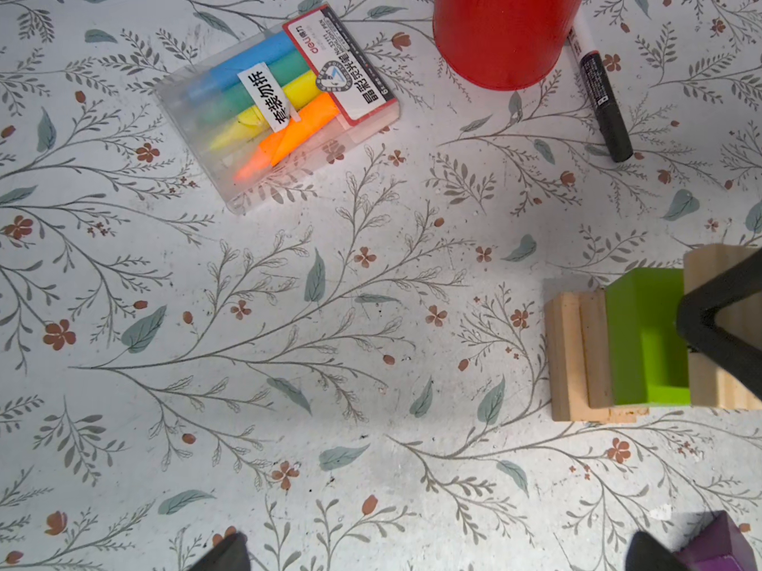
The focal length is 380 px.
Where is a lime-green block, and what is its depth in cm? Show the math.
Location: (649, 355)
Endpoints: (643, 268), (651, 405)
Apparent span = √((651 - 643)² + (405 - 268)²) = 137 px
Real span ≈ 6.0 cm
Distance from the camera = focal length × real span / apparent span = 380 × 6.0 / 137 = 16.6 cm
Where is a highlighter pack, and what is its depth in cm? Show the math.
Location: (275, 105)
Endpoints: (192, 152), (364, 54)
Apparent span = √((364 - 192)² + (152 - 54)²) = 198 px
Real span ≈ 13.5 cm
Distance from the camera = focal length × real span / apparent span = 380 × 13.5 / 198 = 25.9 cm
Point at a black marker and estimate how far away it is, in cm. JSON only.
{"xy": [596, 81], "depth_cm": 29.2}
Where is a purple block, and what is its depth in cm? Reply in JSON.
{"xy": [717, 555], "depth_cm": 22.2}
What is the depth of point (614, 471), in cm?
25.0
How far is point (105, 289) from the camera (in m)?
0.25
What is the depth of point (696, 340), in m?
0.15
